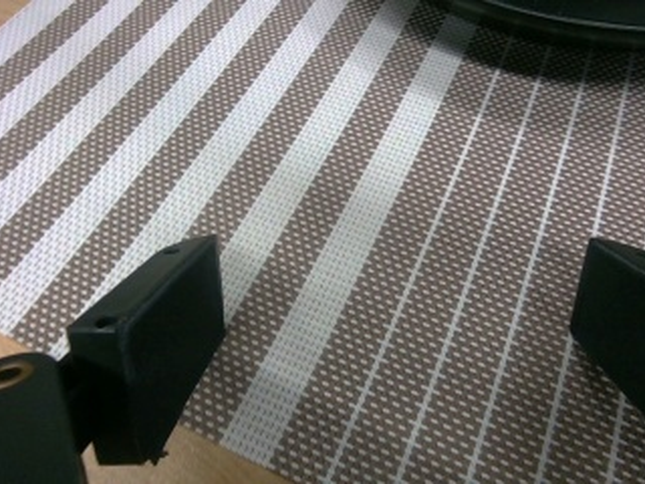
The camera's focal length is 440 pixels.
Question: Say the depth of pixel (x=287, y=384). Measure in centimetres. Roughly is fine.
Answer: 10 cm

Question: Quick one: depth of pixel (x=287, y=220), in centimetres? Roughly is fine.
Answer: 11 cm

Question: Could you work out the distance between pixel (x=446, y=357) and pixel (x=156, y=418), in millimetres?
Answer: 60 mm

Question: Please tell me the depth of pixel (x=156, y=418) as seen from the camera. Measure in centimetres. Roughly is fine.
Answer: 7 cm

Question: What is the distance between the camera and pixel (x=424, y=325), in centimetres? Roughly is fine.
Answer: 10 cm

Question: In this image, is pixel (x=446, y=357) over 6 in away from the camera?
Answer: no

